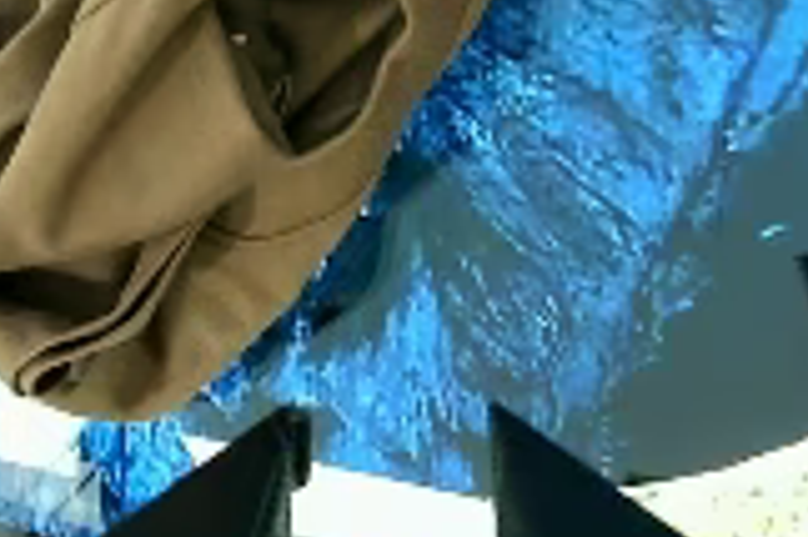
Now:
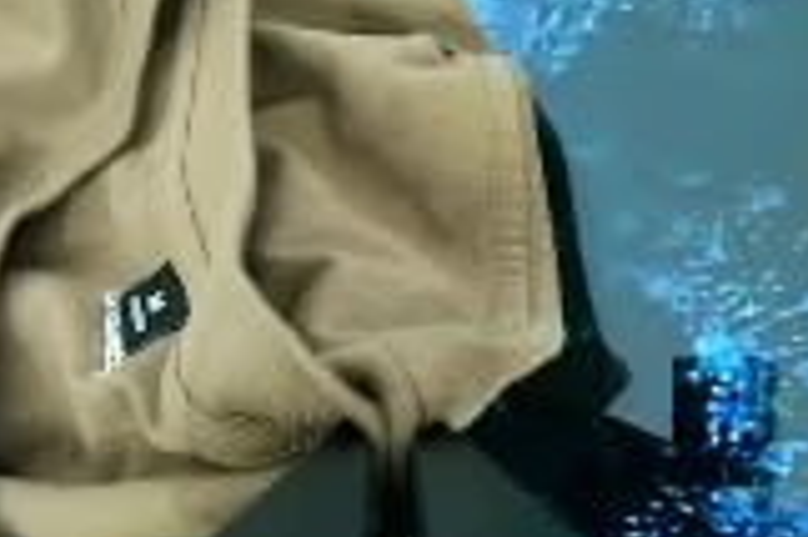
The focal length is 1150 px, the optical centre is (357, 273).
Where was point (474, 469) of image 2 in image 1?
on the gripper
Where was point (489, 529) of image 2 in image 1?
on the gripper
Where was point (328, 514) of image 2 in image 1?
on the gripper
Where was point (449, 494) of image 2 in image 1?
on the gripper
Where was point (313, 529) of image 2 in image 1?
on the gripper
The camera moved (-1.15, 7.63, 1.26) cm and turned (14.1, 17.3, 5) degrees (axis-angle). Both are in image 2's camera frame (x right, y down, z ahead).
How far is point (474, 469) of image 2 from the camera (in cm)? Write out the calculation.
In image 1: it moves with the camera, so can't triangulate
Depth ≈ 14.0 cm
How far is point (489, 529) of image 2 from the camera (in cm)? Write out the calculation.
In image 1: it moves with the camera, so can't triangulate
Depth ≈ 12.3 cm
